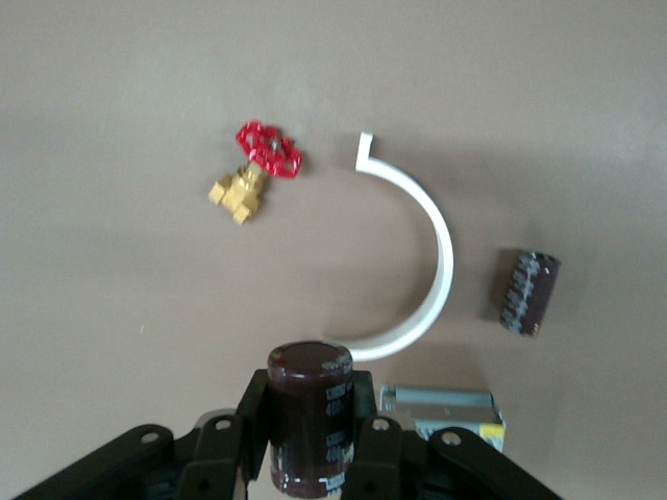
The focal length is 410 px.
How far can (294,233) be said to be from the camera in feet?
1.094

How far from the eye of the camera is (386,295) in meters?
0.340

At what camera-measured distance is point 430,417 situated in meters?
0.331

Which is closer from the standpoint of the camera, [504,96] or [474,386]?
[504,96]

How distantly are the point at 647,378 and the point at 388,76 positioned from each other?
0.330 m

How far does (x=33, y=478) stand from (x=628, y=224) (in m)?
0.622

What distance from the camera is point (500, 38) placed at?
28.2cm

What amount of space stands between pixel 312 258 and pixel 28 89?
26.4cm

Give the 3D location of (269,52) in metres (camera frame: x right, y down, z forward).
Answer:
(-0.050, -0.150, 0.298)

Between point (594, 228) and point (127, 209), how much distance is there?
0.379 metres

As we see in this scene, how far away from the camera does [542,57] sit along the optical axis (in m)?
0.283

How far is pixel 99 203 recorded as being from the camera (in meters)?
0.341

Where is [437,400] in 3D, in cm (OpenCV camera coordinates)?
(8.7, 12.7, 35.1)

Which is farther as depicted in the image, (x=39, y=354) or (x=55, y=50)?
(x=39, y=354)

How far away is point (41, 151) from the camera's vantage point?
33.3cm

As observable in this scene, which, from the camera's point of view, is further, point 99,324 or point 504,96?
point 99,324

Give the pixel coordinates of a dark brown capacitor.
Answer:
[310, 401]

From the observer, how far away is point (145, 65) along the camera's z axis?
30.8 centimetres
